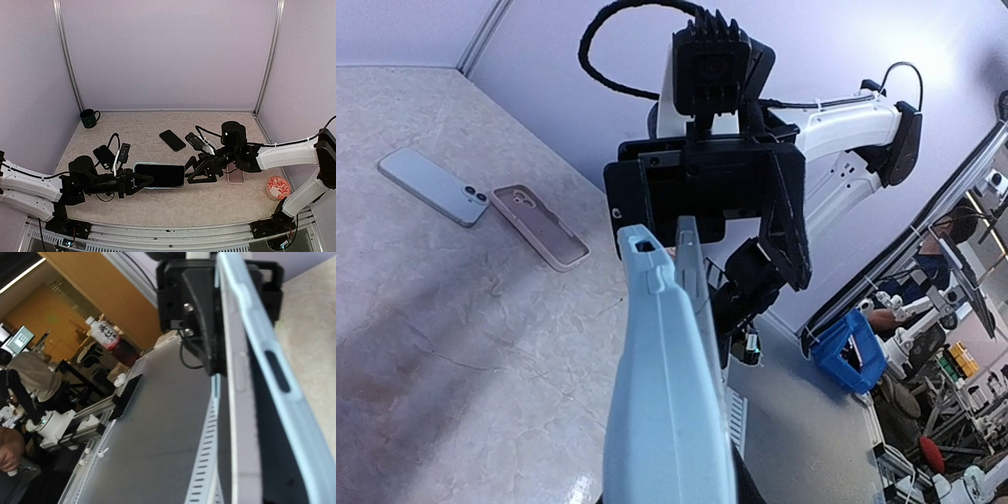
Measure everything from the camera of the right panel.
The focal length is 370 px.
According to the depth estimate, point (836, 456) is 52 centimetres from the camera.
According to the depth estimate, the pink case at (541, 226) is 47 centimetres from the camera.
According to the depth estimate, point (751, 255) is 53 centimetres from the camera.
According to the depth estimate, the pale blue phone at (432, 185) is 37 centimetres from the camera.
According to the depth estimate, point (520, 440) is 25 centimetres from the camera.
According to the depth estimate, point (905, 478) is 58 centimetres from the camera.
